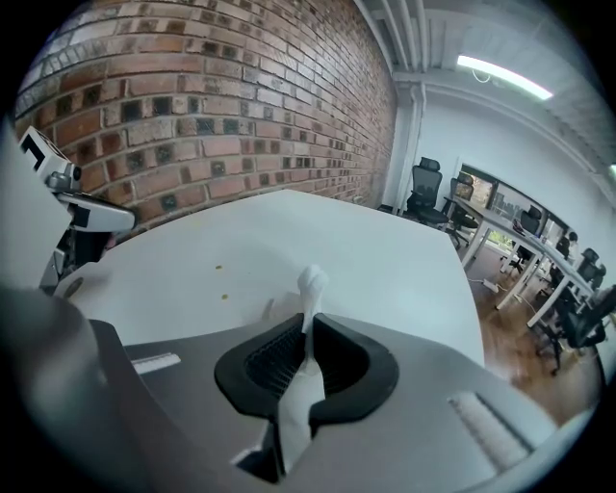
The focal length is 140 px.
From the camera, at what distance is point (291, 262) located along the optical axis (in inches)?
7.59

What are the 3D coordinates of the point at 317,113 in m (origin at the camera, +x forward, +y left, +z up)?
(0.565, -0.038, 0.631)

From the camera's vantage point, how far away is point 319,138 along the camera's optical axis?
0.653 m

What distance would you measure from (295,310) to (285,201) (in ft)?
1.172

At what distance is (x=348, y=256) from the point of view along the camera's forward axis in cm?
21.0

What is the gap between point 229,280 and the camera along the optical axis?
0.157 m

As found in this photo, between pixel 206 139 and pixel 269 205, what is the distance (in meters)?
0.261

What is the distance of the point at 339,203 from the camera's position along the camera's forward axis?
0.441m

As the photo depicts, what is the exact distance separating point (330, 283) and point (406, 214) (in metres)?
3.209

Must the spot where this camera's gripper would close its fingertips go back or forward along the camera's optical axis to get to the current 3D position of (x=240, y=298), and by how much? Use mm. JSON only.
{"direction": "forward", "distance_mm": 32}

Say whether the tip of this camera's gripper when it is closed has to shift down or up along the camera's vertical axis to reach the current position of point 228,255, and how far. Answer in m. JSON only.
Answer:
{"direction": "up", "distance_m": 0.034}

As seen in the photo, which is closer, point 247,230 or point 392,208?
point 247,230

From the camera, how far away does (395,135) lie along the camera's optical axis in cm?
223.9

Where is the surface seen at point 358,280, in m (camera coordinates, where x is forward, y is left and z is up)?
(0.168, -0.060, -0.046)

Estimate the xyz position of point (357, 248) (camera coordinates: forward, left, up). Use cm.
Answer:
(22.7, -7.8, -1.0)

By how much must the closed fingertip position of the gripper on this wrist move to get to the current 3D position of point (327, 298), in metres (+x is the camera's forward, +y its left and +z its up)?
(0.038, -0.026, -0.006)

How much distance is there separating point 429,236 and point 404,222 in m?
0.076

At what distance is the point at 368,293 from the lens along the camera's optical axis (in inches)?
6.00

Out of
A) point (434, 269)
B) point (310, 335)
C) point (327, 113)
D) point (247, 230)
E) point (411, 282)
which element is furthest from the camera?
point (327, 113)

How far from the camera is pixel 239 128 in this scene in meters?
0.347

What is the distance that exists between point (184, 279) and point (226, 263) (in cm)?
6.1

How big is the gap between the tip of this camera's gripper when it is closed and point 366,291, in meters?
0.086

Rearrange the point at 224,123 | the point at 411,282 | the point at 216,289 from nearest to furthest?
the point at 216,289 < the point at 411,282 < the point at 224,123

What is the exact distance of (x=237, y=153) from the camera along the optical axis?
0.381 metres

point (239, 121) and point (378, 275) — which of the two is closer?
point (378, 275)

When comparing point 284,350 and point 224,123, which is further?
point 224,123

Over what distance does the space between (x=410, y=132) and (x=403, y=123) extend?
0.963 ft
